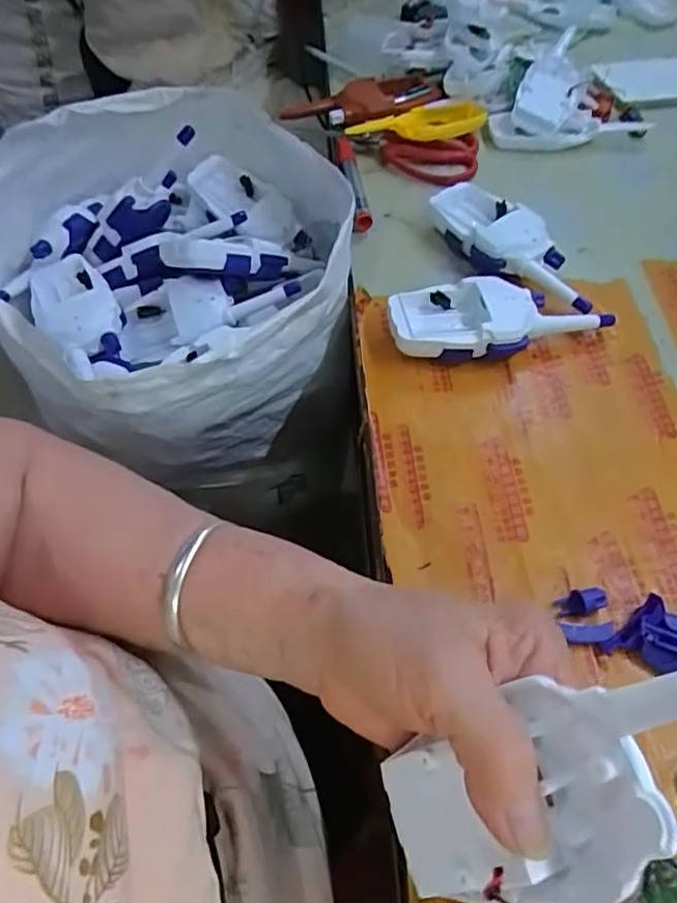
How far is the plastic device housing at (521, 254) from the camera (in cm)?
50.9
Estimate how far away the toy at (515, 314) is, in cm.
46.0
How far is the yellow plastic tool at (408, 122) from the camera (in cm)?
61.8
